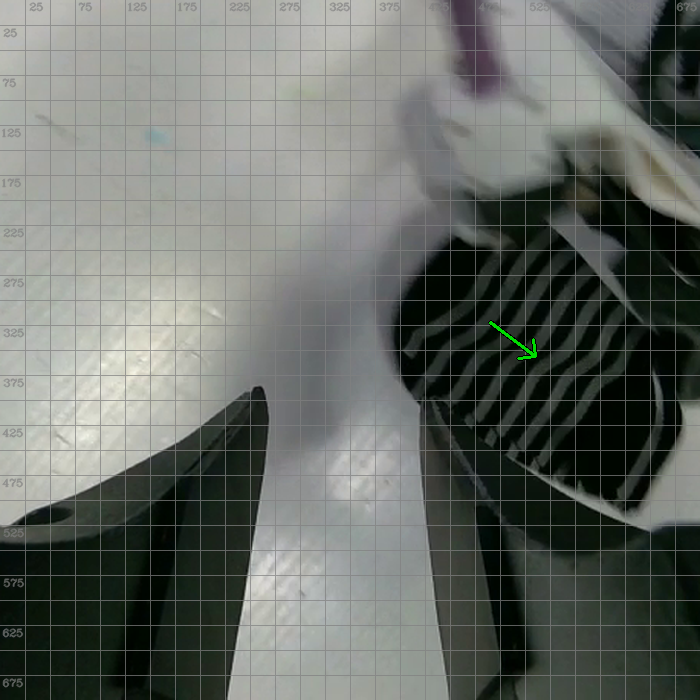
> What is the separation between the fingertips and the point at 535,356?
11.9 cm
